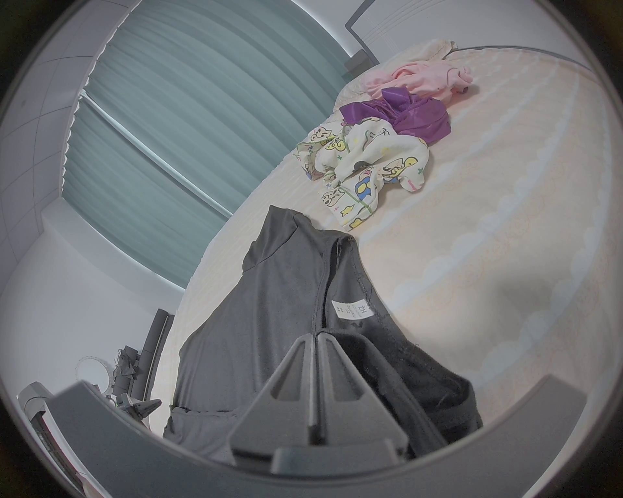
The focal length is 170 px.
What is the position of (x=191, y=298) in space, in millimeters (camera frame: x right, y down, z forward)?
(-606, 250, 725)

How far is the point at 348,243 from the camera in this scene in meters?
0.178

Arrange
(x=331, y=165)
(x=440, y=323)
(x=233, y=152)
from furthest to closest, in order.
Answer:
1. (x=233, y=152)
2. (x=331, y=165)
3. (x=440, y=323)

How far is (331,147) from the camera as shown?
23.4 cm

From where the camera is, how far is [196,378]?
0.257m

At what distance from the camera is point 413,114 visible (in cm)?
16.2

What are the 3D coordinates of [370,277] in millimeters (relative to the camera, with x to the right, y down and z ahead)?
(55, 26, 150)

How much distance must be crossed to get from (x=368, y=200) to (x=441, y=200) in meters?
0.077

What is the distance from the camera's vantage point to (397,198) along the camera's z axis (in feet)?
0.575

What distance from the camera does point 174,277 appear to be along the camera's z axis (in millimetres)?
1948

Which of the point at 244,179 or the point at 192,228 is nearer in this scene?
the point at 244,179

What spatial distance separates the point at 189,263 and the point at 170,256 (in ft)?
0.878

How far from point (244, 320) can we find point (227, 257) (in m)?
0.392

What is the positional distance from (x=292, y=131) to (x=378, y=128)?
4.404 feet

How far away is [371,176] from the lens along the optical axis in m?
0.176

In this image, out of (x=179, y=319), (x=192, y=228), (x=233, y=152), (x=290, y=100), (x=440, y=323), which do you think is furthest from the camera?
(x=192, y=228)

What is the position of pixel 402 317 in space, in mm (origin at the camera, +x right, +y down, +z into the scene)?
(68, 51, 111)

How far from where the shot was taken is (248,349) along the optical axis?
20.0cm

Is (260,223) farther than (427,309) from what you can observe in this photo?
Yes

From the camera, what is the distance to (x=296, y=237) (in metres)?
0.277

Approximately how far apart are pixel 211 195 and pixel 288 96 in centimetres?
112.7

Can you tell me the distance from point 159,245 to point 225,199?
3.624ft
